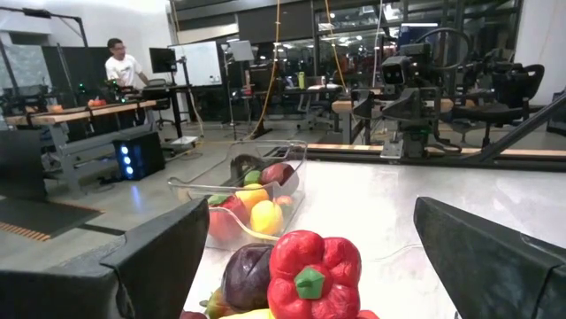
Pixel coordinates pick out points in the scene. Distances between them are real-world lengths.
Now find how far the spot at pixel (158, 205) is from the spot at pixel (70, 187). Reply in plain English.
Roughly 3.5 feet in a straight line.
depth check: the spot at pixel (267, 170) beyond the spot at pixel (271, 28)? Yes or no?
No
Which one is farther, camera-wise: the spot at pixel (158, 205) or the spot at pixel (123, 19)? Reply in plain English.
The spot at pixel (123, 19) is farther.
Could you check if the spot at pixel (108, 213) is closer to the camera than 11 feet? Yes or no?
Yes
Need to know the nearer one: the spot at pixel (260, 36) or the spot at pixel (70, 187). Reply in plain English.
The spot at pixel (70, 187) is closer.
